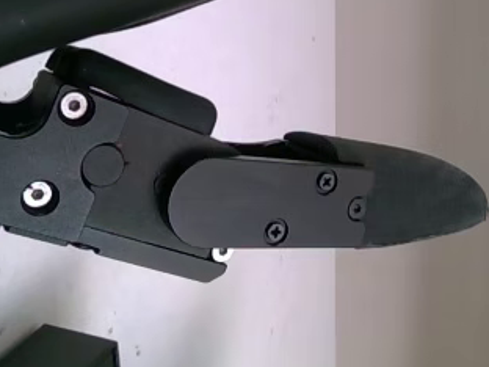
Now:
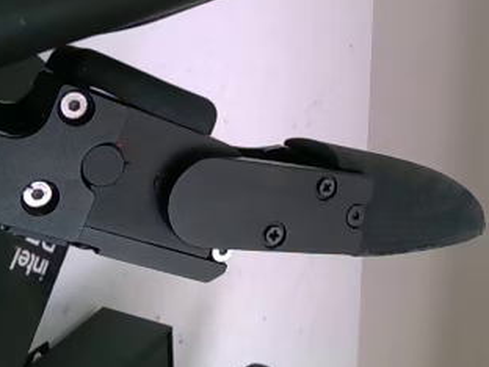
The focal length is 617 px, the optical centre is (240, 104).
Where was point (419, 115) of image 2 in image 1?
[385, 106]
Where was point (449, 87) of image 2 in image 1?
[414, 76]
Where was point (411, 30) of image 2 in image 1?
[374, 20]
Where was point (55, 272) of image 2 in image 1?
out of view
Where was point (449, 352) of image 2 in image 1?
[425, 345]
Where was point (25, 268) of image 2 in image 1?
out of view
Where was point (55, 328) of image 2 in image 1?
out of view
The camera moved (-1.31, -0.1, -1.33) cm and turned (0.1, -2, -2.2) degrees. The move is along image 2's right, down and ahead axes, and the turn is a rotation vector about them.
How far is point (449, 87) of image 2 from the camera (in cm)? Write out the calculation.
In image 1: (414, 76)
Lens distortion: small
Corrected for the turn = (414, 76) rotated by (-0.1, 2, 2.2) degrees = (438, 84)
Parallax in x = 438 - 449 = -11 px
Pixels from centre = 438 - 240 = 198 px
Depth = (focal length × move right - pixels from centre × move ahead) / parallax = (617 × (-1.31) - 198 × (-1.33)) / (-11) = (-808.27 - (-263.34)) / (-11) = -544.93 / (-11) = 49.5 cm
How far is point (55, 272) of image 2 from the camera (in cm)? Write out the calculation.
In image 1: out of view, so can't triangulate
Depth by eye ≈ 16.5 cm
